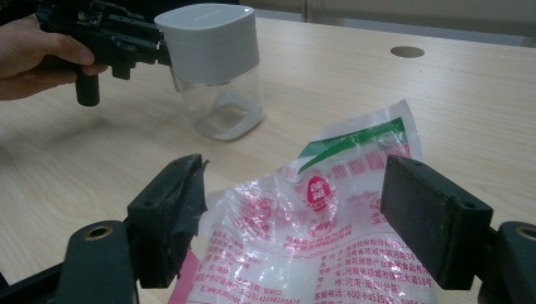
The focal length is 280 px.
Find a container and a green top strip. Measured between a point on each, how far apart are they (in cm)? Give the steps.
Container: pixel (209, 31), depth ≈ 21.9 cm
Green top strip: pixel (324, 148), depth ≈ 22.0 cm
Difference across the image ≈ 13.1 cm
Depth difference = 22.0 - 21.9 = 0.1 cm
Straight-line distance = √(difference across the image² + depth difference²) = √(13.1² + 0.1²) = 13.1 cm
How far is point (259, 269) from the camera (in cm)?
17.8
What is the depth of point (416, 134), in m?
0.187
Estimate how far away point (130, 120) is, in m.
0.338
